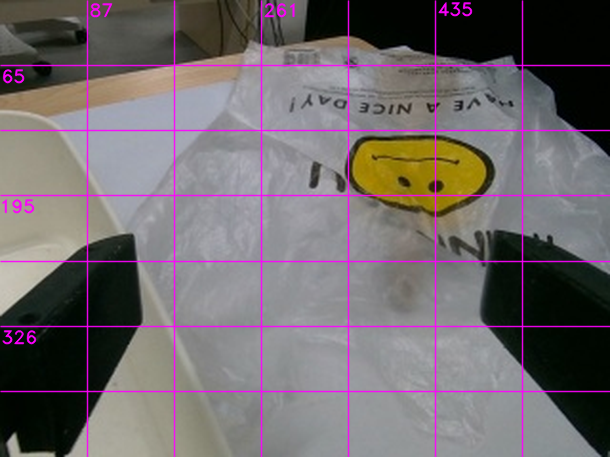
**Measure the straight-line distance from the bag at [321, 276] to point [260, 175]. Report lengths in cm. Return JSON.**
{"result_cm": 11.2}

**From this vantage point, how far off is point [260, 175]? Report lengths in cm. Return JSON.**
{"result_cm": 34.8}

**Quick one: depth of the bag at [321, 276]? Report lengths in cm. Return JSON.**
{"result_cm": 28.4}

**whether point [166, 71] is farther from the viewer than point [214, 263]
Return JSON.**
{"result": true}

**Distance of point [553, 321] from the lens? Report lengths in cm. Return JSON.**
{"result_cm": 7.9}

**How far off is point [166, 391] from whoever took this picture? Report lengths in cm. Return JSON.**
{"result_cm": 15.7}

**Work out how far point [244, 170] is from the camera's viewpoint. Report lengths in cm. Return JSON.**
{"result_cm": 35.0}

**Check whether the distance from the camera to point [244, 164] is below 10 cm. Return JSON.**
{"result": false}

